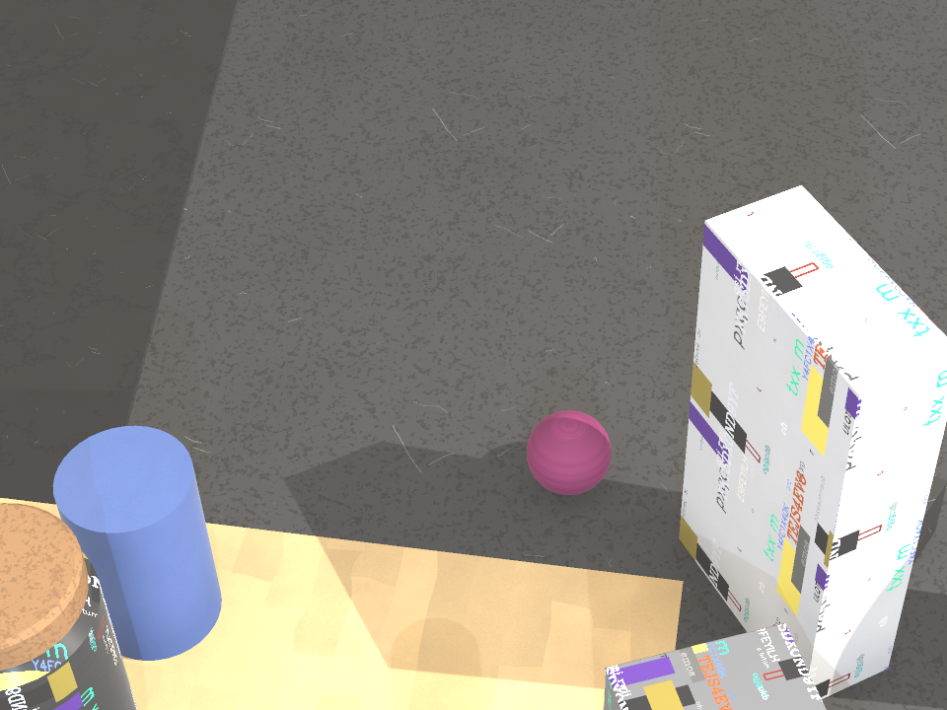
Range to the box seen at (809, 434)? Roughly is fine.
Its depth is about 24 inches.
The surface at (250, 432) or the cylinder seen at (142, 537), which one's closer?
I'd say the cylinder seen at (142, 537).
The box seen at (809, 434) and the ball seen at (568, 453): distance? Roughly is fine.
Around 6 inches.
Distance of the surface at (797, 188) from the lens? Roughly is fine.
The camera is 25 inches from the surface at (797, 188).
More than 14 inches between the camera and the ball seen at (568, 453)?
yes
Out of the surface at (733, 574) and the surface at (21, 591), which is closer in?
The surface at (21, 591) sits closer.
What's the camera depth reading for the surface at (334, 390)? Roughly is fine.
It's roughly 33 inches from the lens.
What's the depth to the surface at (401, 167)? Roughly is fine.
Around 37 inches.
